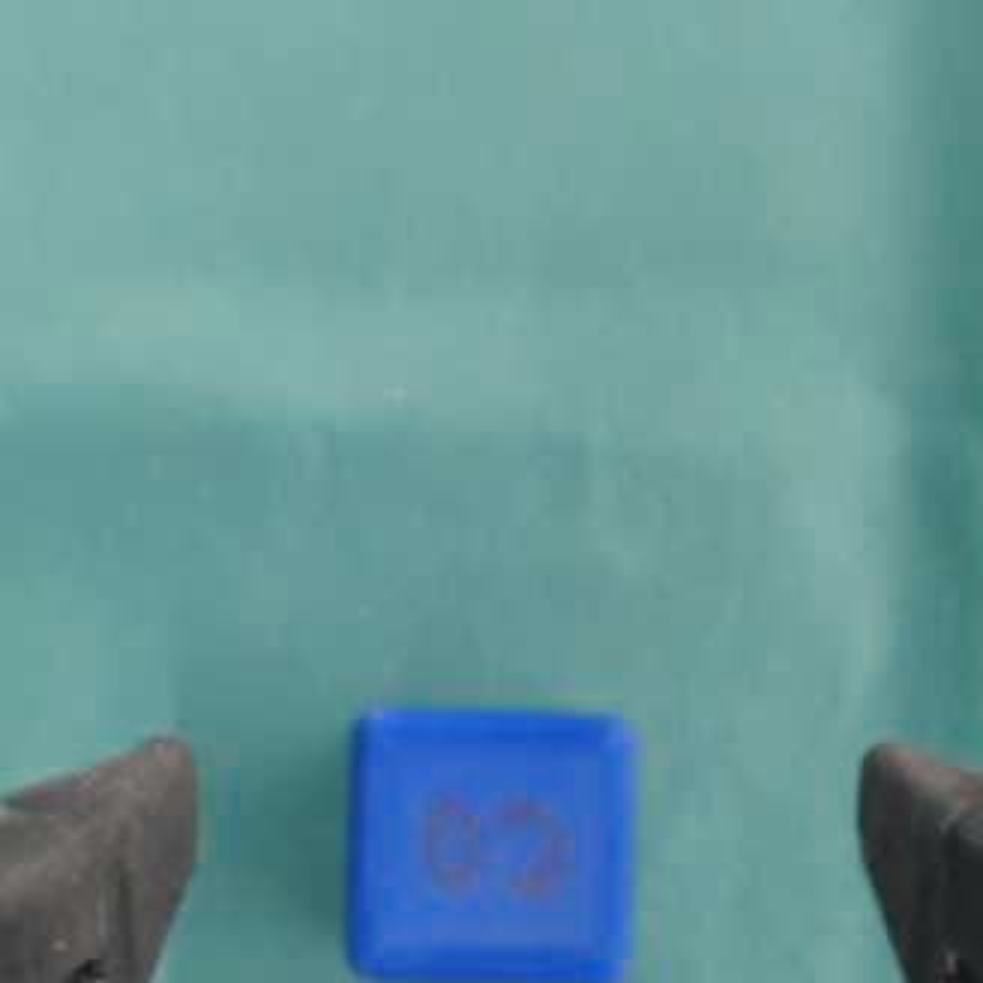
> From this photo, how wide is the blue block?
0.039m
